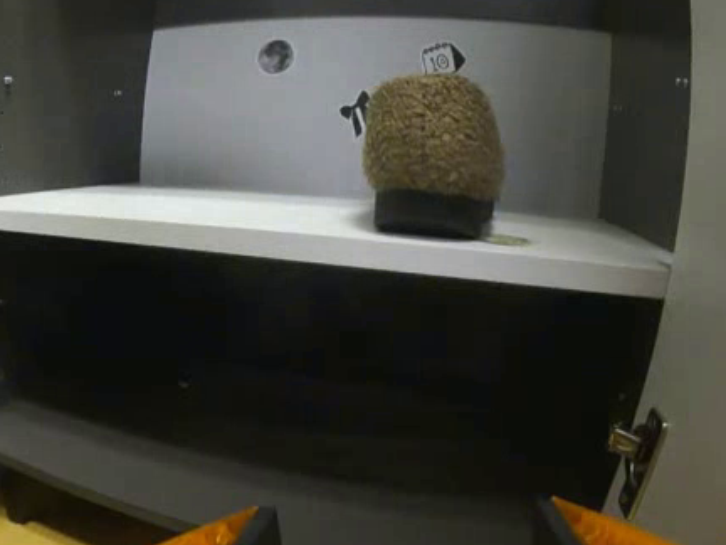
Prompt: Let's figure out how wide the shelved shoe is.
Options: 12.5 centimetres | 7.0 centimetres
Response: 7.0 centimetres

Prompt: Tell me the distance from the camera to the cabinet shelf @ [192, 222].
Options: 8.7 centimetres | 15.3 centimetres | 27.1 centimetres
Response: 27.1 centimetres

